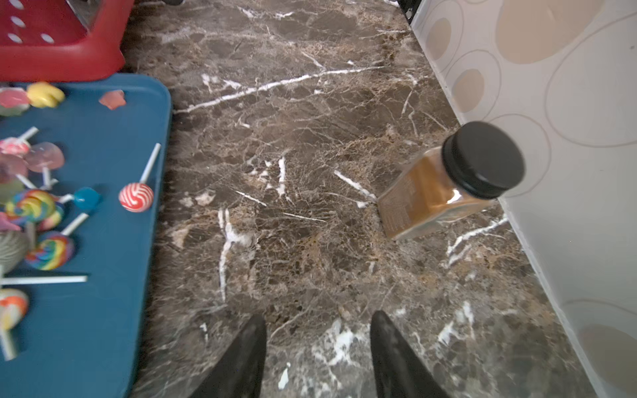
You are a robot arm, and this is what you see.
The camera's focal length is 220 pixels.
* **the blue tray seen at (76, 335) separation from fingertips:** 16.7 cm
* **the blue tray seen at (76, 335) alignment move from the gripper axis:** left by 15.7 cm / down by 5.1 cm
